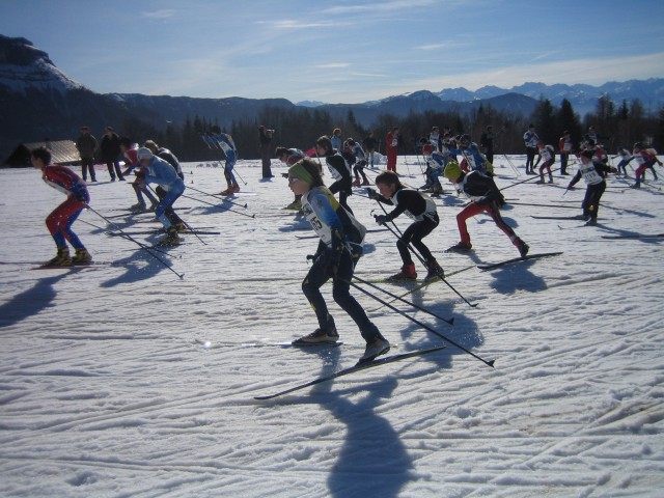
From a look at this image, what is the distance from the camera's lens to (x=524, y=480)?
8.56ft

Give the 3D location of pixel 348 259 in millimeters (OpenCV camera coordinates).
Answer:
(131, 89, 3945)

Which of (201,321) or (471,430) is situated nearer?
(471,430)

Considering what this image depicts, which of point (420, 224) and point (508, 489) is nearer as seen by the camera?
point (508, 489)

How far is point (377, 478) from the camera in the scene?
2688 mm

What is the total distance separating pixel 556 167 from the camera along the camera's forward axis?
22031mm

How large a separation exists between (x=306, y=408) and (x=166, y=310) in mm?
2725

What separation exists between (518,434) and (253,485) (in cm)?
163

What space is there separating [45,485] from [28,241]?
26.0 ft

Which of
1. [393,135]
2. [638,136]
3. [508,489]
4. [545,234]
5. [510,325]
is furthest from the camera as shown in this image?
[638,136]

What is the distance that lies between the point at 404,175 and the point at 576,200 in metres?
8.31

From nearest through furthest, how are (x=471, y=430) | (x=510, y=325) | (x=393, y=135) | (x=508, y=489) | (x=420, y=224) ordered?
(x=508, y=489)
(x=471, y=430)
(x=510, y=325)
(x=420, y=224)
(x=393, y=135)

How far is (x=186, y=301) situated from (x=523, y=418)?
4010mm

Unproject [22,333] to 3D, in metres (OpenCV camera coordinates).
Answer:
(-3.16, 0.86, 4.94)

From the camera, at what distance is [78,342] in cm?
468

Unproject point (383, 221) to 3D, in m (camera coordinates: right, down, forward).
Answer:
(0.59, -0.32, 5.59)

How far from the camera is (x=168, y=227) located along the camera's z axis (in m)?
8.55

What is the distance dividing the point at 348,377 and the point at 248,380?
787 mm

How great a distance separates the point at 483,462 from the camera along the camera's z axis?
2.78 metres

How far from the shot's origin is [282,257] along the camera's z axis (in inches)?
303

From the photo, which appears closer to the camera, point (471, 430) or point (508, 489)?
point (508, 489)

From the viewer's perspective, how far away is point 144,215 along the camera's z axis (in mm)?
11578

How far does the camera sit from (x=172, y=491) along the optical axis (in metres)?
2.64
